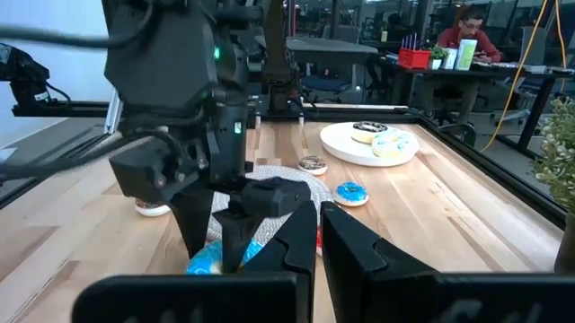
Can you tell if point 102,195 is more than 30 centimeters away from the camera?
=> yes
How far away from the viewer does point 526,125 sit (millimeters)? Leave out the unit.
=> 2827
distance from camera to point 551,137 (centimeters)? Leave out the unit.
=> 27.6
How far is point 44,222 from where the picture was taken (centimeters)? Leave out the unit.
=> 35.2
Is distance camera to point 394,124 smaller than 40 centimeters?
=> no
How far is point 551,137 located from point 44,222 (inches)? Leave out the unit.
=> 22.2
